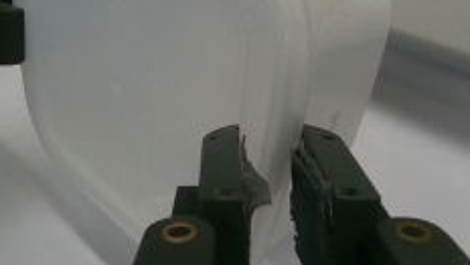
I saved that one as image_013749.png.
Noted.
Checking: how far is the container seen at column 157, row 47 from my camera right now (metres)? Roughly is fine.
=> Its depth is about 0.13 metres.
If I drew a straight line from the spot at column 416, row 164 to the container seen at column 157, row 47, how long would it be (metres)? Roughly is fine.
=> Around 0.15 metres.
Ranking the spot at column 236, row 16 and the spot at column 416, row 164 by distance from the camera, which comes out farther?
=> My answer is the spot at column 416, row 164.
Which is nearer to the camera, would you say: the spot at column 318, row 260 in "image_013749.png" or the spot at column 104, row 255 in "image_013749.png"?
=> The spot at column 318, row 260 in "image_013749.png" is in front.
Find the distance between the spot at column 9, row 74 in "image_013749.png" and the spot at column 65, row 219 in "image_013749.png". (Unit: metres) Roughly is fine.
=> About 0.16 metres, straight-line.
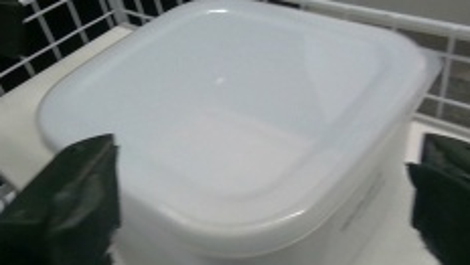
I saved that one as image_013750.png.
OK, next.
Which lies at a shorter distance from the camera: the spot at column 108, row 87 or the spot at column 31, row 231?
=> The spot at column 31, row 231, it seems.
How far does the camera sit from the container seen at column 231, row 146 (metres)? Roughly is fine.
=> The container seen at column 231, row 146 sits about 0.14 metres away.
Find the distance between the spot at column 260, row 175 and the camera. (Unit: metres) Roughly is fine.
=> Estimated at 0.13 metres.
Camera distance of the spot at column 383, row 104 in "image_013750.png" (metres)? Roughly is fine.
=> Looks like 0.14 metres.
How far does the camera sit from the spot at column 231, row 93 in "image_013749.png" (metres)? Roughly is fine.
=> Estimated at 0.11 metres.
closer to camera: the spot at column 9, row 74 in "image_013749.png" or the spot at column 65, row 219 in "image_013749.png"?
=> the spot at column 65, row 219 in "image_013749.png"
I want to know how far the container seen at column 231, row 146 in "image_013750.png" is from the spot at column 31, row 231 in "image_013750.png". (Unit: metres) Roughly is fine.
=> Straight line: 0.08 metres.
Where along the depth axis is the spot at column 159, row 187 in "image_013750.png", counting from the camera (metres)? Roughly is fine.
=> I'd estimate 0.13 metres.
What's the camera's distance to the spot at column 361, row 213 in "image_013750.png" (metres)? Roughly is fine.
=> Roughly 0.16 metres from the viewpoint.
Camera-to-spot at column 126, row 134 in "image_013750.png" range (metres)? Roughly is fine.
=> About 0.15 metres from the camera.
